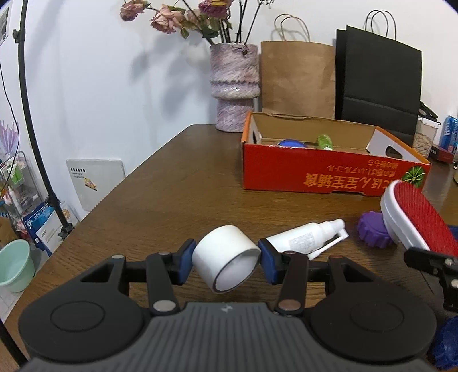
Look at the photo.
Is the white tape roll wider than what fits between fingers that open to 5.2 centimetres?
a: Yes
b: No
b
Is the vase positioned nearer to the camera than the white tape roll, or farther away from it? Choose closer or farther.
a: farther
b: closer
a
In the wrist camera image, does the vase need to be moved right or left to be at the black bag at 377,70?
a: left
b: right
b
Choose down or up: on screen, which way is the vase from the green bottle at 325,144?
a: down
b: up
b
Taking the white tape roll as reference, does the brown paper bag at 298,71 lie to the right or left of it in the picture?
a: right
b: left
a
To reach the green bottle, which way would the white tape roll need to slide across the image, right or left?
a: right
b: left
a
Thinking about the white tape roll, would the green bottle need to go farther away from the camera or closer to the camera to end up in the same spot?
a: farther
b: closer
b
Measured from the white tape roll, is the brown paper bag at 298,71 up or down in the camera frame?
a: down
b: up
b
